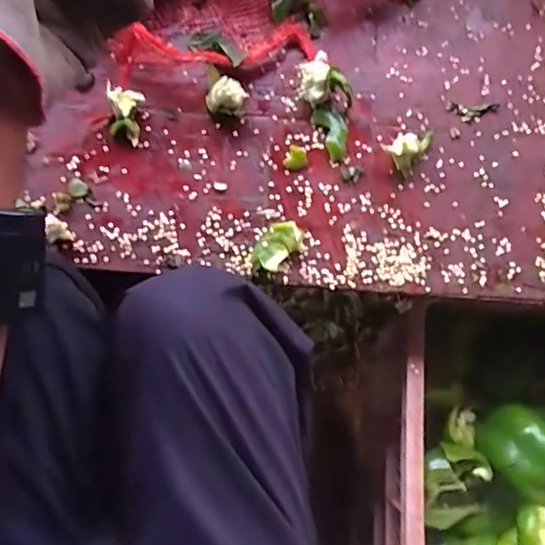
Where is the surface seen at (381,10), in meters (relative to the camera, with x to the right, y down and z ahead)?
(0.112, -0.271, 0.514)

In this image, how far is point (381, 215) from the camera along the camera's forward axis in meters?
0.465

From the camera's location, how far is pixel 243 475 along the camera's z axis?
1.220 ft

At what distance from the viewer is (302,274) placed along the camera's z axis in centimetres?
45.6

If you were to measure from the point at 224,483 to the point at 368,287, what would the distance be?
0.654 ft

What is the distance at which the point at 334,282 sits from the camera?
0.454 meters

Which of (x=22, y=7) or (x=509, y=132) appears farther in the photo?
(x=509, y=132)

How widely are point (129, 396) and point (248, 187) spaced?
0.211m

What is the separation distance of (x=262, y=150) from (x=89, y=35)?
18.0cm

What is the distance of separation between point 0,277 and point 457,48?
0.459 m

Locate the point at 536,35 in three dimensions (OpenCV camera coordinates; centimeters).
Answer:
(26.5, -23.8, 49.9)

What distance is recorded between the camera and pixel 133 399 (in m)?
0.390

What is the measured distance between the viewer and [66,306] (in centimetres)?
39.9

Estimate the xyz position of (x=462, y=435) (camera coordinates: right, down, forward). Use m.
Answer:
(0.192, 0.164, 0.524)

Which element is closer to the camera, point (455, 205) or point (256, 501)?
point (256, 501)

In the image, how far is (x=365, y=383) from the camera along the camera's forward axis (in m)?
0.761

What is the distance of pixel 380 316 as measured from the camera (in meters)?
0.765

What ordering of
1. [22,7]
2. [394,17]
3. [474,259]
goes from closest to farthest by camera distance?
[22,7], [474,259], [394,17]

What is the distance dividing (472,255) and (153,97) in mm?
339

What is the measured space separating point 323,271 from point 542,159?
233 millimetres

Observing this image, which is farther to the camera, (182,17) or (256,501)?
(182,17)

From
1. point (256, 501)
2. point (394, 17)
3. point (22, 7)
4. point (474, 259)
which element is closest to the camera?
point (22, 7)

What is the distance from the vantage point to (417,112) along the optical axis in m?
0.484
